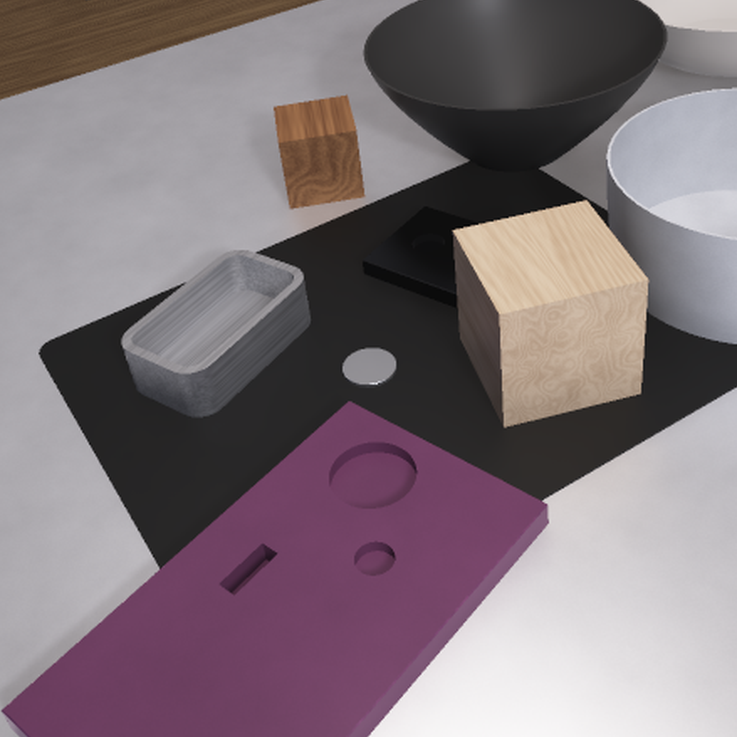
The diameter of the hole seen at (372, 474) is 3.5 cm.
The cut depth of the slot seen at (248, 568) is 1.0 cm.
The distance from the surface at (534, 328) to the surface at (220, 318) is 17.2 cm.
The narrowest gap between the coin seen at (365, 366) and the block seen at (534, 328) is 3.3 cm.
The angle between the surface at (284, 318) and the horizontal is 90 degrees.
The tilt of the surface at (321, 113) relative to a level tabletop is 0 degrees.
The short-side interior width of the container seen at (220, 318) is 4.2 cm.
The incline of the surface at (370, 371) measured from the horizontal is 0 degrees.
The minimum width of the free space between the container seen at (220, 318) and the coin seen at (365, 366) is 3.2 cm.
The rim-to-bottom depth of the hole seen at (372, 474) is 0.6 cm.
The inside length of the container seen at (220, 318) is 7.7 cm.
